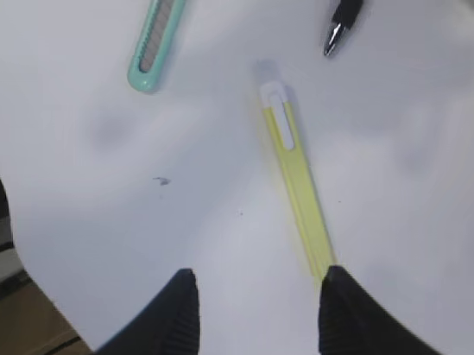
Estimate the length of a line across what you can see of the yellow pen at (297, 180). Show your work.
Actual size ≈ 1.4 cm
Endpoints: (286, 184), (311, 177)
Apparent size = √((311 - 286)² + (184 - 177)²) = 26 px
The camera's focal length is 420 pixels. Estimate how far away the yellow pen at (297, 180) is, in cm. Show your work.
Distance from the camera = focal length × actual size / apparent size = 420 × 1.4 / 26 = 22.6 cm
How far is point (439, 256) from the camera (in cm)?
26.1
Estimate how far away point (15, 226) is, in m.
0.24
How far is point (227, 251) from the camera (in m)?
0.25
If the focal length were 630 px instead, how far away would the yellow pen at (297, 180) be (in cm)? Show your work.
Distance from the camera = focal length × actual size / apparent size = 630 × 1.4 / 26 = 33.9 cm
